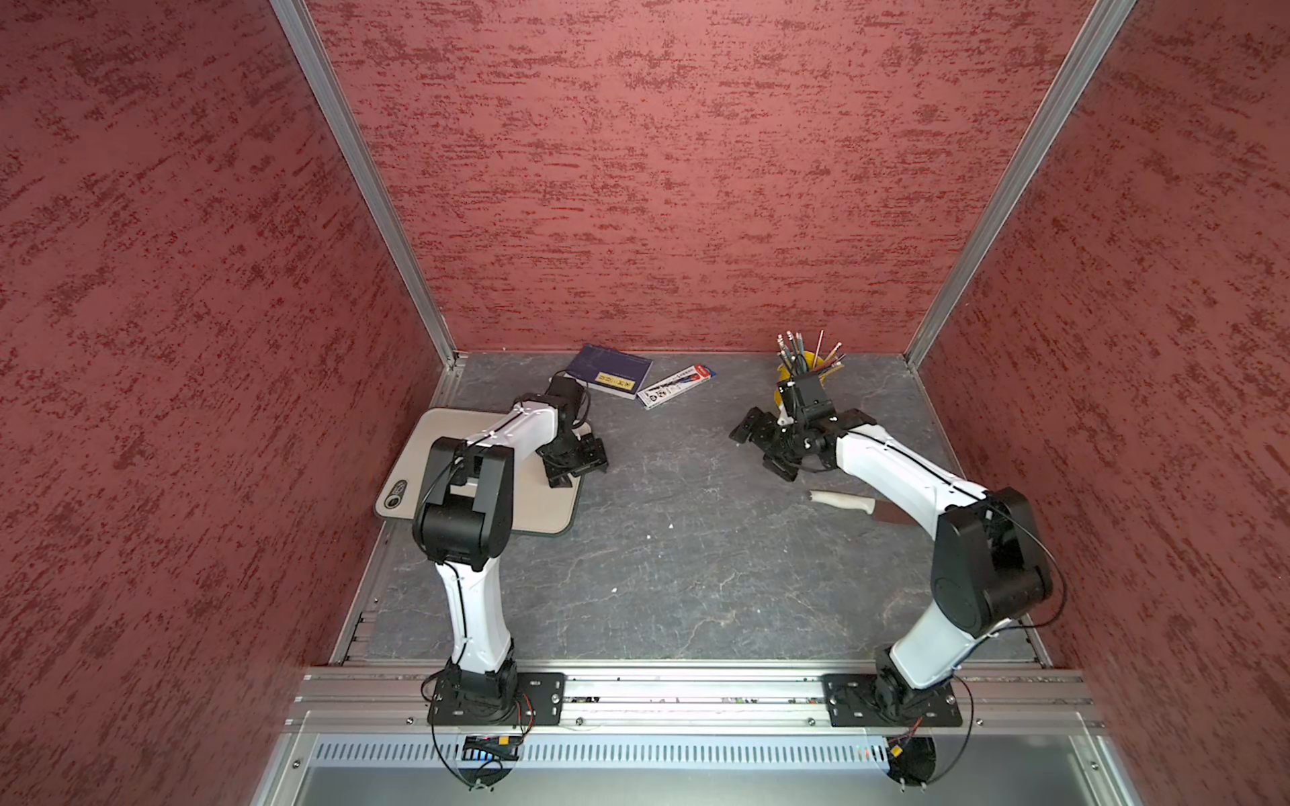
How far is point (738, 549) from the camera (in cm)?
91.5
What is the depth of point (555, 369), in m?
1.201
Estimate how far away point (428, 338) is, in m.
1.190
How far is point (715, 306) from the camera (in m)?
1.154
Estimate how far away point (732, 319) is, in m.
1.187
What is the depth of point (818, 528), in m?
0.944
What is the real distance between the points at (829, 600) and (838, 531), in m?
0.134
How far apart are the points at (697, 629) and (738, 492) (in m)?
0.275
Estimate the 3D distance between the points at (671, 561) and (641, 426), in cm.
31.5
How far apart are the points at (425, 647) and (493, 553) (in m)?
0.408
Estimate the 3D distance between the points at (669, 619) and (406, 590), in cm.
47.0
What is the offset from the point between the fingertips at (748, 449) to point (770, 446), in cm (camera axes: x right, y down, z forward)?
1.9, -1.7, -10.7
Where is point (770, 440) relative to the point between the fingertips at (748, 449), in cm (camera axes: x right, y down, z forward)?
1.9, -2.6, -10.8
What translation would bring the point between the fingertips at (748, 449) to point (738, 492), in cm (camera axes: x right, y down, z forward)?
-0.8, 9.4, 6.7
